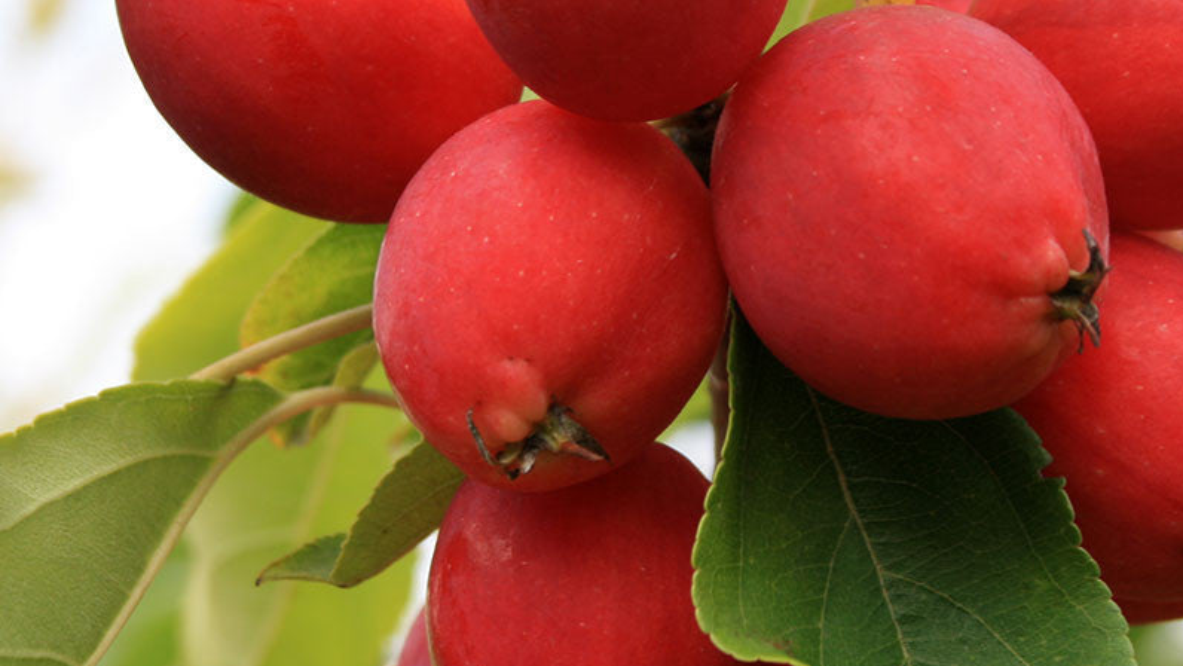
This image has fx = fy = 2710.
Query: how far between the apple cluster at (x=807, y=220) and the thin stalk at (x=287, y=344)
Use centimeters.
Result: 7.0 cm.
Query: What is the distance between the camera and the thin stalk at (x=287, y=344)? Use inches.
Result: 10.5 in.
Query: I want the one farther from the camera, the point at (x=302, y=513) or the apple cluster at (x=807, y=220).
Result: The point at (x=302, y=513).
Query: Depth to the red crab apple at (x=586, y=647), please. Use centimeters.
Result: 22.6 cm.
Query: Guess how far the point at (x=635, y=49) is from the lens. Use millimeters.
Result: 220 mm.
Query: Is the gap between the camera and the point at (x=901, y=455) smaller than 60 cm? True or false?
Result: True.
